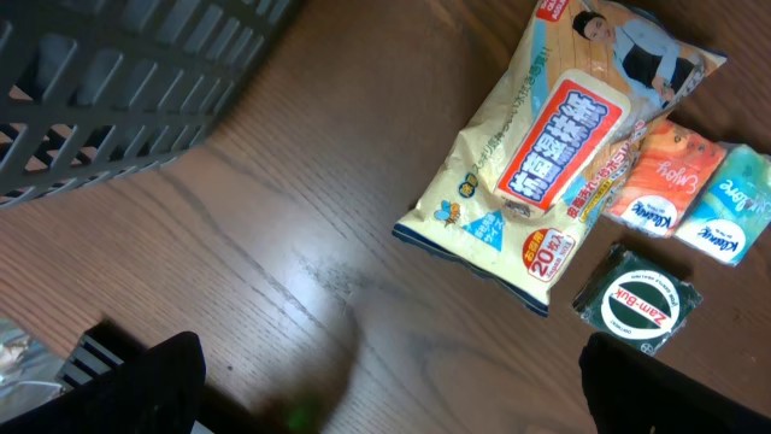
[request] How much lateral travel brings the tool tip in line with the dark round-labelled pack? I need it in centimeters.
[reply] 18.4 right
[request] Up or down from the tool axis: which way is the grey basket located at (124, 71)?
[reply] up
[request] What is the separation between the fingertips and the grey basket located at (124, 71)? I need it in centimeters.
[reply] 16.4
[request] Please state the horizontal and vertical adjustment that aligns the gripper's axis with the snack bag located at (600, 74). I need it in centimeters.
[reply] 13.1 right, then 4.7 up
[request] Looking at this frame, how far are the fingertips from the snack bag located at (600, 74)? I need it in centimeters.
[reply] 23.0
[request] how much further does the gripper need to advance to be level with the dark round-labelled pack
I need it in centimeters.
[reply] 16.1
